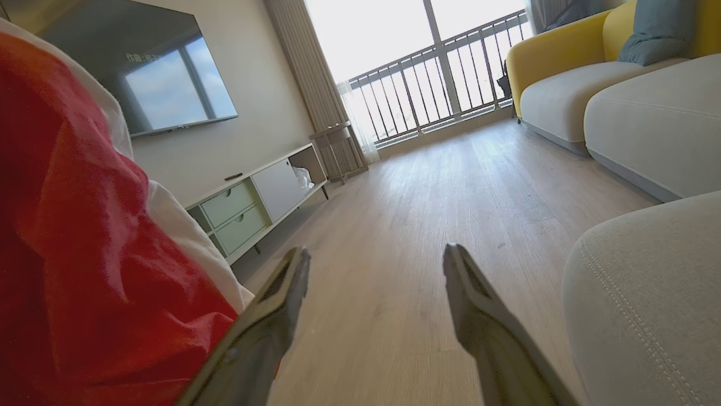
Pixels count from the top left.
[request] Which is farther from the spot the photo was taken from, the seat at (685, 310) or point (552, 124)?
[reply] Point (552, 124).
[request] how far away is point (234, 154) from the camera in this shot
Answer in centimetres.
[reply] About 232.3 centimetres.
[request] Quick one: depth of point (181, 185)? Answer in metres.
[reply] About 1.884 metres.
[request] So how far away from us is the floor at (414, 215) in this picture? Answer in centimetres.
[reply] About 174.0 centimetres.
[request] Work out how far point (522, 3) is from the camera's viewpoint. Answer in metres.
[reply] About 2.832 metres.
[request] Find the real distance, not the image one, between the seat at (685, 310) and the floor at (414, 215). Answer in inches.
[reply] About 57.6 inches.
